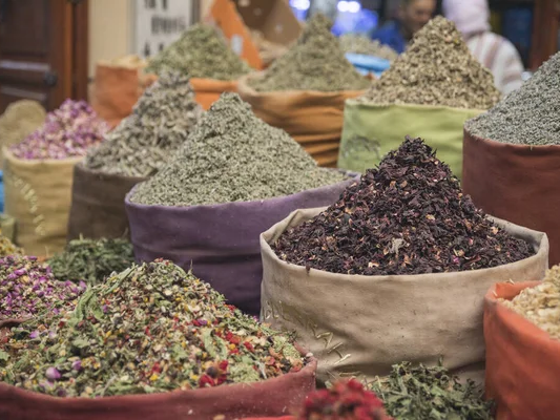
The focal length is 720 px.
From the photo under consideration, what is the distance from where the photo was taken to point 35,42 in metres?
4.49

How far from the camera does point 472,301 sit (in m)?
1.31

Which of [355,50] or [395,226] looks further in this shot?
[355,50]

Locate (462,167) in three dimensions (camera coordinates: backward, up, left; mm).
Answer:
(-1861, 111, -477)

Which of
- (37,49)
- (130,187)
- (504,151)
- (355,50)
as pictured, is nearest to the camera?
(504,151)

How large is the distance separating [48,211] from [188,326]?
1553mm

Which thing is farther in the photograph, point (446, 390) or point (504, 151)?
point (504, 151)

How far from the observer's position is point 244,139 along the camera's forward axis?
75.0 inches

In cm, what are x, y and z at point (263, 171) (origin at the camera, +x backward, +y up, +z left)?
(-184, 10, 4)

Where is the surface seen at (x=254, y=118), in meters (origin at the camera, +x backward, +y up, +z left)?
(-2.00, 0.26, 0.07)

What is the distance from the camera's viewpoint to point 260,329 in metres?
1.37

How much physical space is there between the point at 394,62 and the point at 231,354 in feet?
4.46

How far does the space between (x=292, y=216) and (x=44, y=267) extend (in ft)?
2.08

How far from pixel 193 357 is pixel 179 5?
418 cm

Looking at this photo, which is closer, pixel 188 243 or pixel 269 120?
pixel 188 243

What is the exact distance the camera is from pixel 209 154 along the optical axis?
6.12 ft

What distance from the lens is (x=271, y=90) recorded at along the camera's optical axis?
262 centimetres

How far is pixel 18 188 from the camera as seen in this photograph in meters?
2.63

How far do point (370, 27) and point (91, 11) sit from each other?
6.86 feet

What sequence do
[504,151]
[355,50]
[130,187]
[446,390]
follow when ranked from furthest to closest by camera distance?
[355,50], [130,187], [504,151], [446,390]

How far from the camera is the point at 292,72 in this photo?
2.71 m

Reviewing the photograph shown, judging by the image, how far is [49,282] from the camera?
1710 mm

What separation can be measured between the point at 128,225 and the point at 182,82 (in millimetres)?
526
